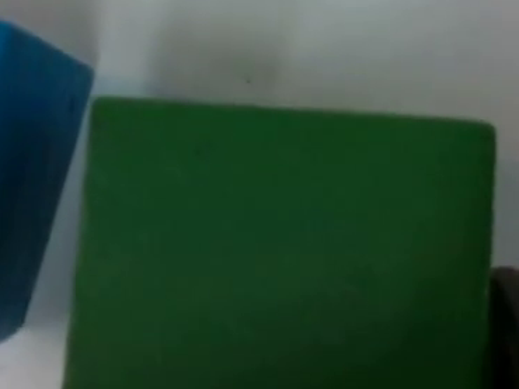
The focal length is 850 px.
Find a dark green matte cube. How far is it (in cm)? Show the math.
Location: (281, 257)
Endpoints: (78, 254), (487, 277)
Apparent span = √((487 − 78)² + (277 − 254)²) = 410 px
Actual span ≈ 4.9 cm
Distance from the camera = focal length × actual span ÷ apparent span = 850 × 4.9 ÷ 410 = 10.2 cm
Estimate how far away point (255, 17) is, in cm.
16.2
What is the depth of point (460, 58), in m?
0.16
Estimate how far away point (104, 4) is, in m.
0.17
